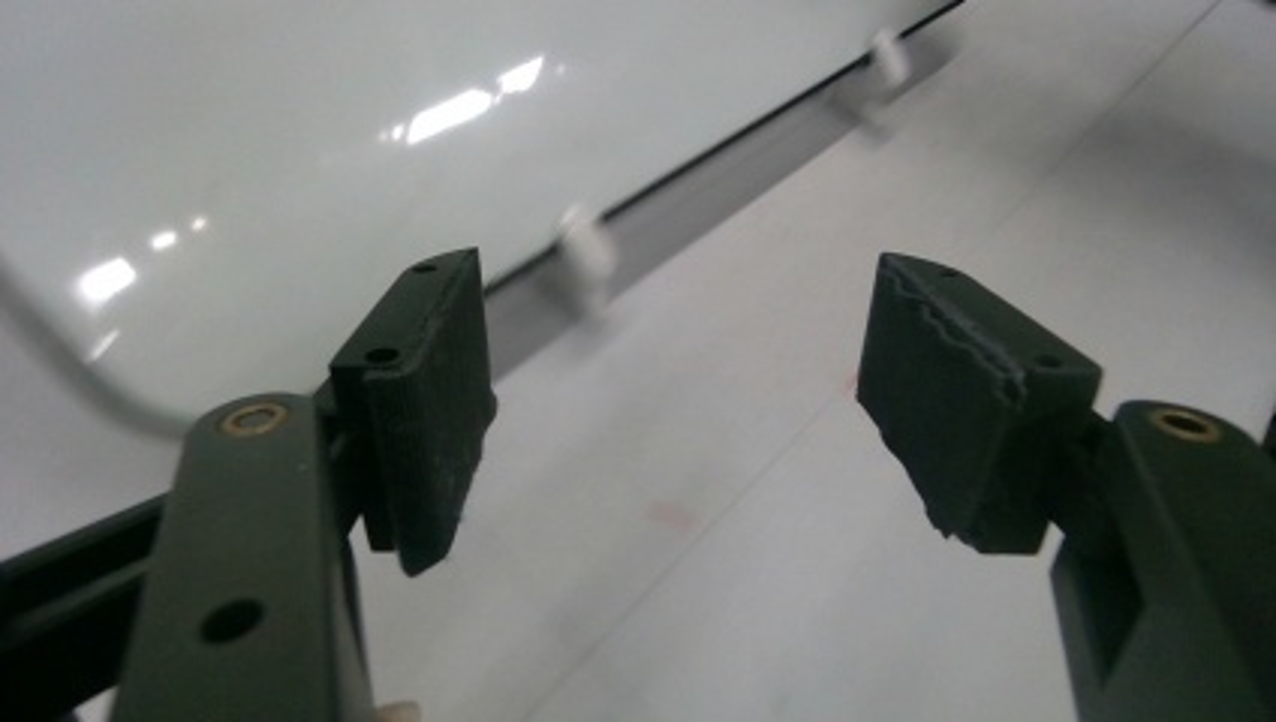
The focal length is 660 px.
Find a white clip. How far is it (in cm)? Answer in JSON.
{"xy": [588, 242], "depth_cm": 19.0}
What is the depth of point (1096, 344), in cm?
23.8
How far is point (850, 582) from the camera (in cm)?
17.6
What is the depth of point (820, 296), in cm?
23.4
